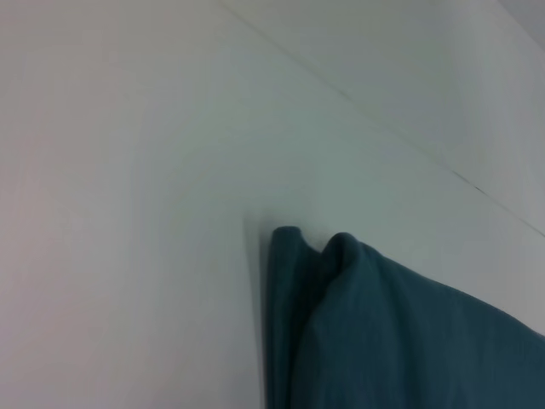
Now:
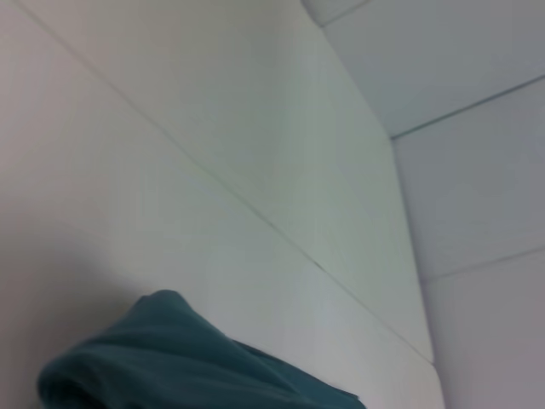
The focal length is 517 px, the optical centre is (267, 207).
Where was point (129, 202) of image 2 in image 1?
[323, 174]
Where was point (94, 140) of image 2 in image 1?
[275, 109]
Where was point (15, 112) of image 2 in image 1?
[192, 84]
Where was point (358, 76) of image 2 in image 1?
[529, 18]
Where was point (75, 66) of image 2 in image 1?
[241, 32]
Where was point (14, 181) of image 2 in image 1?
[204, 159]
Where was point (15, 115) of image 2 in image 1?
[192, 88]
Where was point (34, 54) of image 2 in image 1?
[199, 24]
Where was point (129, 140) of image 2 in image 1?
[308, 106]
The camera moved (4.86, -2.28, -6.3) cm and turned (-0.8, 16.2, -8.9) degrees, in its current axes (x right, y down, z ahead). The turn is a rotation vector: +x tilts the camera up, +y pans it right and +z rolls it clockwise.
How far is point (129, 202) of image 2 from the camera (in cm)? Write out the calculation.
In image 1: (323, 174)
Lens distortion: small
Corrected for the turn = (323, 174) rotated by (0.8, -16.2, 8.9) degrees = (181, 164)
Parallax in x = 181 - 129 = 52 px
Pixels from centre = 181 - 267 = -86 px
Depth = (focal length * move right - pixels from centre * move ahead) / parallax = (517 * 4.86 - (-86) * (-6.3)) / 52 = (2512.62 - 541.8) / 52 = 1970.82 / 52 = 37.9 cm
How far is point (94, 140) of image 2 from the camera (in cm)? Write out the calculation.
In image 1: (275, 109)
Lens distortion: small
Corrected for the turn = (275, 109) rotated by (0.8, -16.2, 8.9) degrees = (142, 89)
Parallax in y = 89 - 140 = -51 px
Pixels from centre = 89 - 207 = -118 px
Depth = (focal length * move down - pixels from centre * move ahead) / parallax = (517 * (-2.28) - (-118) * (-6.3)) / (-51) = (-1178.76 - 743.4) / (-51) = -1922.16 / (-51) = 37.7 cm
